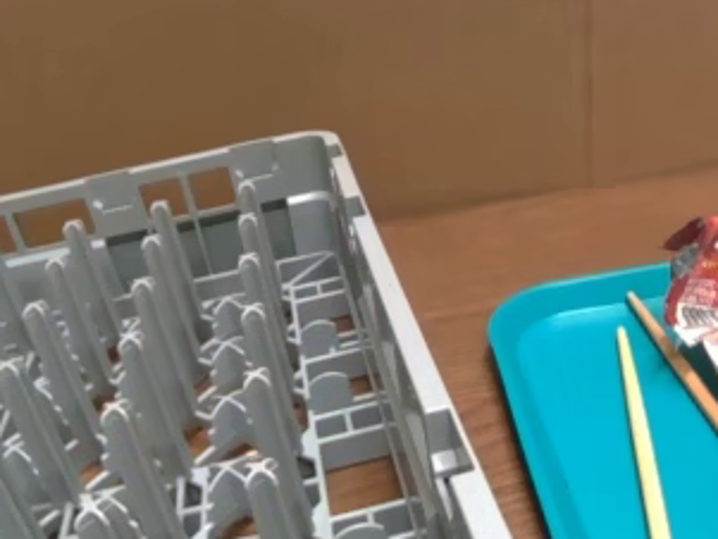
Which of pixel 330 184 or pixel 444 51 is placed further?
pixel 444 51

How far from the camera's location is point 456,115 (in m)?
0.585

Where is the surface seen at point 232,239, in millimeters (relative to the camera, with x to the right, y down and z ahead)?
(-84, -19, 520)

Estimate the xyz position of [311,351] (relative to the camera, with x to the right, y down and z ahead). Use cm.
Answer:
(-2.6, 4.5, 42.4)

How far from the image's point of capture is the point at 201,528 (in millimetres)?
331

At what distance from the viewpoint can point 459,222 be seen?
595 mm

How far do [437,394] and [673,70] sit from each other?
0.438 m

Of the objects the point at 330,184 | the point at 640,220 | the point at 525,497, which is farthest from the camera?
the point at 640,220

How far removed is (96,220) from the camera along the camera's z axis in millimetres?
508

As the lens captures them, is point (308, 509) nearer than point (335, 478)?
Yes

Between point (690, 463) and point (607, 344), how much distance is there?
98mm

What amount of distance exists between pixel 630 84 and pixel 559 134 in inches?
2.43

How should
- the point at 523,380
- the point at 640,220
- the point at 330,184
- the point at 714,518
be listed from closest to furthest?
the point at 714,518
the point at 523,380
the point at 330,184
the point at 640,220

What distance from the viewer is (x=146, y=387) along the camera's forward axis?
0.351 m

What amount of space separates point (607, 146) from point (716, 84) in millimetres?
90

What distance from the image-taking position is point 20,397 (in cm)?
32.9

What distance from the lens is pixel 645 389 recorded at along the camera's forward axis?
0.374 meters

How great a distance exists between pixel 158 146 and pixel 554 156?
30.3cm

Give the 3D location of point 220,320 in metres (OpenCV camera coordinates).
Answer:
(-0.081, 0.030, 0.454)

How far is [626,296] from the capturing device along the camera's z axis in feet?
1.462

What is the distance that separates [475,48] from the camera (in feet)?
1.847

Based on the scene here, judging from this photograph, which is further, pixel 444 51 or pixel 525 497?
pixel 444 51

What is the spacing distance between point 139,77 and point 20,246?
0.497ft
